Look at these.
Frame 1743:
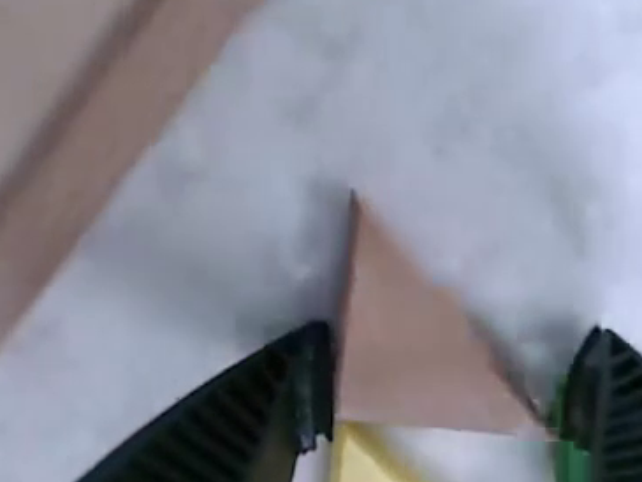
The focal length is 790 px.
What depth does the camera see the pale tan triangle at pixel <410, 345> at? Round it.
As far as I can tell, the pale tan triangle at pixel <410, 345> is 12 cm from the camera.
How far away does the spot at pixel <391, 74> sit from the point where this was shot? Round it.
The estimated depth of the spot at pixel <391, 74> from the camera is 11 cm.
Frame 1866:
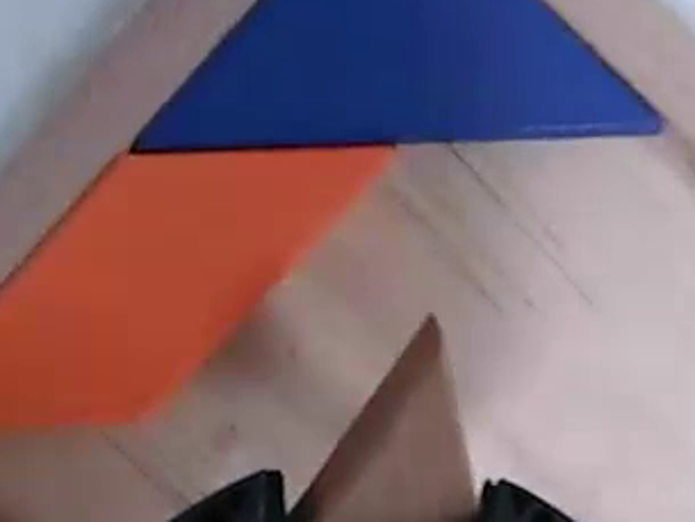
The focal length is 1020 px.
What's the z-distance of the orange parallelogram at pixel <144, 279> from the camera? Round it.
Measured from the camera, the orange parallelogram at pixel <144, 279> is 13 cm away.
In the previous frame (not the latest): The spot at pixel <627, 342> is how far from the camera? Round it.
From where the picture was taken, the spot at pixel <627, 342> is about 11 cm away.
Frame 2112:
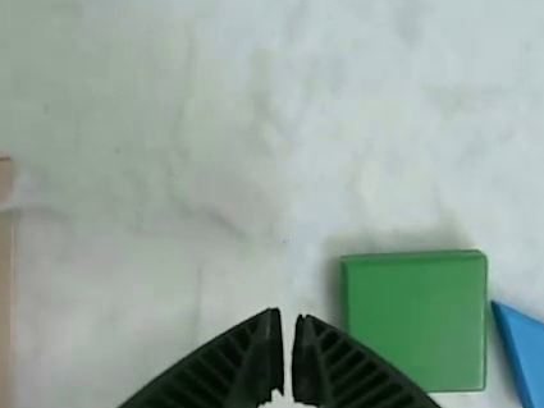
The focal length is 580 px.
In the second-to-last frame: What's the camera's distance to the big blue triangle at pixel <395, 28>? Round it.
The big blue triangle at pixel <395, 28> sits 13 cm from the camera.
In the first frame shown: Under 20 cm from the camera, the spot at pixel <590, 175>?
Yes.
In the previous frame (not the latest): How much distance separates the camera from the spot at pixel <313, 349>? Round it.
The depth of the spot at pixel <313, 349> is 14 cm.
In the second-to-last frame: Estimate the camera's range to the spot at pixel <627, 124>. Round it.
Measured from the camera, the spot at pixel <627, 124> is 13 cm away.
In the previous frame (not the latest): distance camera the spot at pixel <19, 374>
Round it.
The depth of the spot at pixel <19, 374> is 14 cm.
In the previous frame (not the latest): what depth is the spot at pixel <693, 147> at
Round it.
The spot at pixel <693, 147> has a depth from the camera of 13 cm.
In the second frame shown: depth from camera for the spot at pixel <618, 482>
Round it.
In camera coordinates, the spot at pixel <618, 482> has a depth of 14 cm.
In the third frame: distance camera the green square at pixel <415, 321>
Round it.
The camera sees the green square at pixel <415, 321> at a depth of 14 cm.
